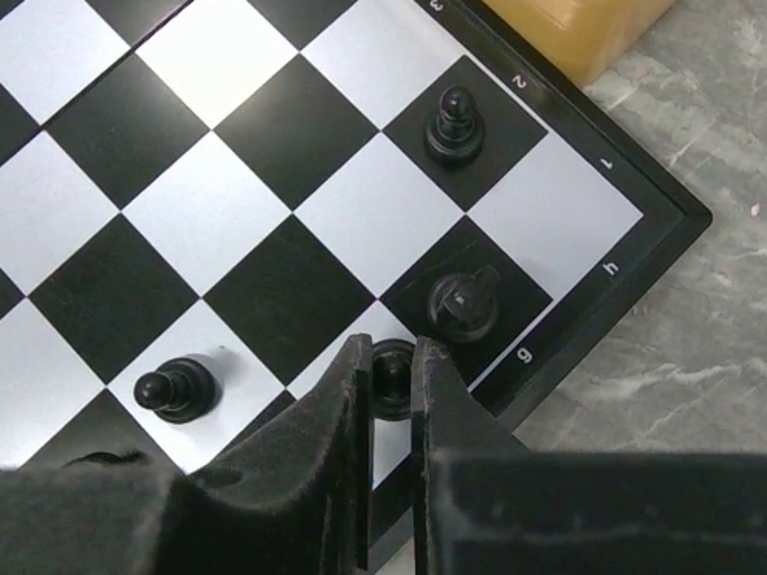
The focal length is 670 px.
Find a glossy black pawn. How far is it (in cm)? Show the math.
Pixel: (175, 392)
Opposite edges: (163, 364), (191, 421)
Apparent size = √((191 - 163)² + (421 - 364)²) = 64 px
Actual size ≈ 1.5 cm
Depth = focal length · actual size / apparent size = 670 · 1.5 / 64 = 15.7 cm
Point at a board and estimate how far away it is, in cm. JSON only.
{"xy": [103, 180], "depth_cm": 17.5}
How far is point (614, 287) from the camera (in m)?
0.172
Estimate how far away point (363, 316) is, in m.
0.169
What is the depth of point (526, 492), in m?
0.033
